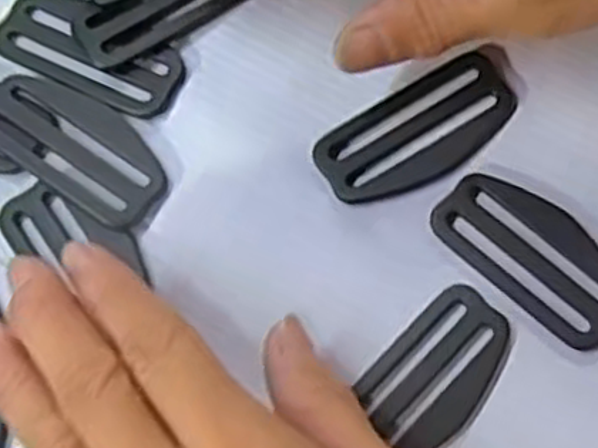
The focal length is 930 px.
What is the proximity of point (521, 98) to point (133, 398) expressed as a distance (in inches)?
5.41

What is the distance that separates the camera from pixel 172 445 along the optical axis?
0.210 metres

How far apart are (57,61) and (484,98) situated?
0.430 feet

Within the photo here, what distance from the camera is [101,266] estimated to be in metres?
0.243

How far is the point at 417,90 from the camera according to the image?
277 millimetres

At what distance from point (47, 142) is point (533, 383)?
0.519ft

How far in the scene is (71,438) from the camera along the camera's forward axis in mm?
223

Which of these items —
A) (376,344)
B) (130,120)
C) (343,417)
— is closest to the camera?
(343,417)

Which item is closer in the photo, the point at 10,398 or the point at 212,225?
the point at 10,398

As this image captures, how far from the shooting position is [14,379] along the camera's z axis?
0.783 feet

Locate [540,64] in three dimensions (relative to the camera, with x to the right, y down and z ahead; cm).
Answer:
(7.2, -4.8, 27.2)

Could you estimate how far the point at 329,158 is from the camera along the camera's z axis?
0.274 m

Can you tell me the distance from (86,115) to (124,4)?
0.118 ft

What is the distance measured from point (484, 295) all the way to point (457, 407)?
32 millimetres

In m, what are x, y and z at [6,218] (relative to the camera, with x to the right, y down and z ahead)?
(-0.082, -0.001, 0.287)

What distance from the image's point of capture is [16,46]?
306 millimetres

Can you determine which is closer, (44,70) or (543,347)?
(543,347)

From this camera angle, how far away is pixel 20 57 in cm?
30.4

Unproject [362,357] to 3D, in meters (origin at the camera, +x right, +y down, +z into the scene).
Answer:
(0.018, 0.037, 0.258)

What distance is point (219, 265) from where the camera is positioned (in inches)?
10.81

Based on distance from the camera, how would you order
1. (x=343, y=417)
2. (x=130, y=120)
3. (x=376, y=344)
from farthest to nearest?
(x=130, y=120), (x=376, y=344), (x=343, y=417)

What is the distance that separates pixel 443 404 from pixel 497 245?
0.047m

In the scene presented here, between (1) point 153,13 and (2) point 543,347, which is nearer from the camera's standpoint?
(2) point 543,347
